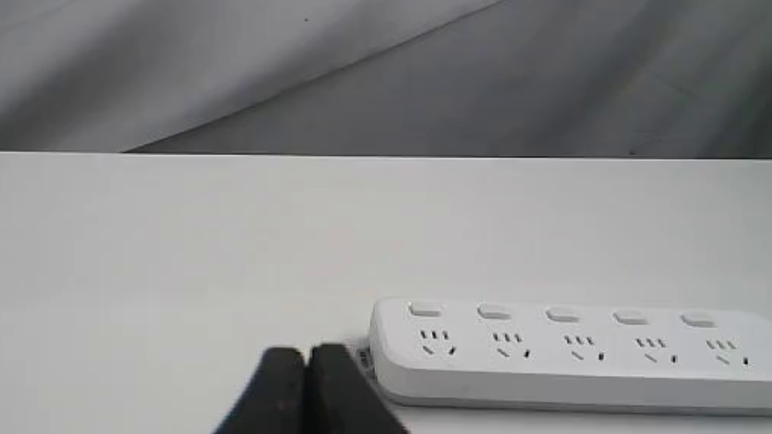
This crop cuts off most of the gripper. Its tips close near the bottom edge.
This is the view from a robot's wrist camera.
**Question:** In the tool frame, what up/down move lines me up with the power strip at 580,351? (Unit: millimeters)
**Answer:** Go 129mm down.

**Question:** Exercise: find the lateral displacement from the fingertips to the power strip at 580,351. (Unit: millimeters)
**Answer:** It comes to 146mm right.

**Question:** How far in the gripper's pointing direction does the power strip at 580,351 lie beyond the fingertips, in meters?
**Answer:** Close to 0.25m.

